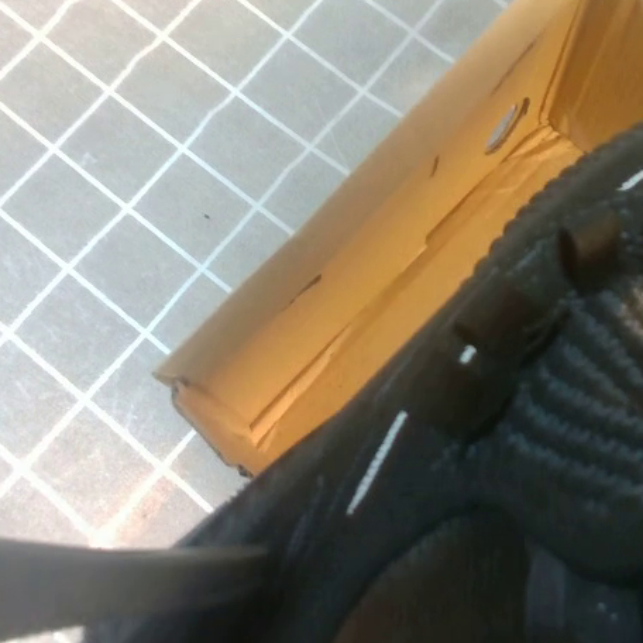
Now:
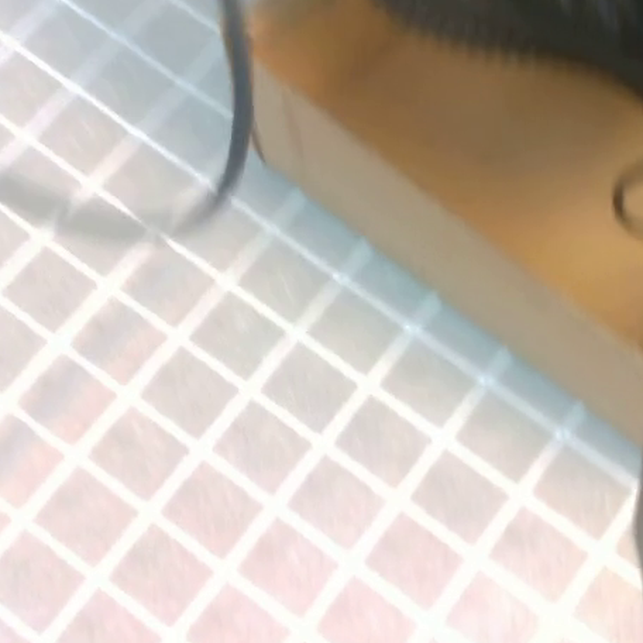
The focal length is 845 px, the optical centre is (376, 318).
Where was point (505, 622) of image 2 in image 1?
out of view
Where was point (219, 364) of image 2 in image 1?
out of view
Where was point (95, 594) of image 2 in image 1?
out of view
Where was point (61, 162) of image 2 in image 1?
out of view
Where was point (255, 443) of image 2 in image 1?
out of view
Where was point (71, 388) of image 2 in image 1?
out of view
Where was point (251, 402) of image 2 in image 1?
out of view
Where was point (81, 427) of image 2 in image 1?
out of view
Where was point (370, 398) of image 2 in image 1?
out of view
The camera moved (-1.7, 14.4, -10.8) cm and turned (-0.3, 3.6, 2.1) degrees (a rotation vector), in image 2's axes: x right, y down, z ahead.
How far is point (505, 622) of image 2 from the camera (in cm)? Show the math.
Match in image 1: out of view, so can't triangulate
Depth by eye ≈ 41.6 cm
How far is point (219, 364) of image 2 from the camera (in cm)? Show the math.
Match in image 1: out of view, so can't triangulate
Depth by eye ≈ 44.8 cm
